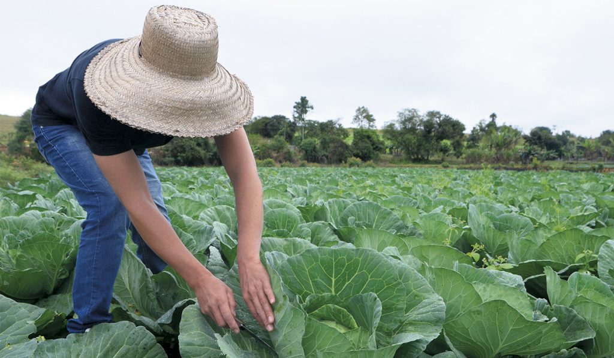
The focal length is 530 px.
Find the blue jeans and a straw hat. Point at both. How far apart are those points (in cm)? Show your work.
Blue jeans: pixel (97, 222), depth ≈ 172.5 cm
Straw hat: pixel (169, 78), depth ≈ 141.0 cm
Difference in the image plane ≈ 51.9 cm
Depth difference = 172.5 − 141.0 = 31.5 cm
Straight-line distance = √(difference in the image plane² + depth difference²) = √(51.9² + 31.5²) = 60.7 cm
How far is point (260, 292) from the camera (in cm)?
133.4
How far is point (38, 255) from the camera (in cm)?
189.1
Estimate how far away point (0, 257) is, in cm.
203.9
